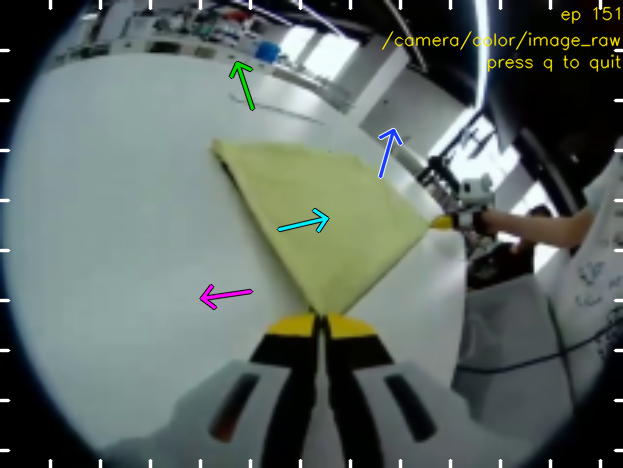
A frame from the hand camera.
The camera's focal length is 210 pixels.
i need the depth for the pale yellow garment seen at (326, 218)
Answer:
21.2 cm.
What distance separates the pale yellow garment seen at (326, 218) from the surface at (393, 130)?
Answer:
527.6 cm.
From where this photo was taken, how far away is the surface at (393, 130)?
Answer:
449.7 cm.
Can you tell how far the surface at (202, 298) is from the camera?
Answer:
10.0 cm.
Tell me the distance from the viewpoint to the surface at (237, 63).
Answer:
153.5 cm.
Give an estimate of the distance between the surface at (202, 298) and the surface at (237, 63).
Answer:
244.8 cm.
